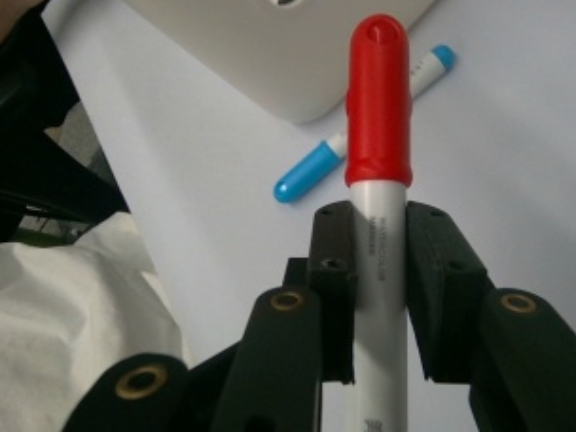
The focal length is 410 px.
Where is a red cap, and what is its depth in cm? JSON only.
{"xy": [378, 99], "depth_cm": 10.4}
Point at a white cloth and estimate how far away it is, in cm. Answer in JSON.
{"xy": [40, 319], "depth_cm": 36.2}
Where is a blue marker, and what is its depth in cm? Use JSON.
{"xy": [315, 171], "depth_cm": 25.1}
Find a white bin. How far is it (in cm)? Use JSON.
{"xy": [249, 42], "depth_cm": 19.5}
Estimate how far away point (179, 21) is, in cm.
17.3
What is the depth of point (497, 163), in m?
0.218
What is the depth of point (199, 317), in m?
0.276
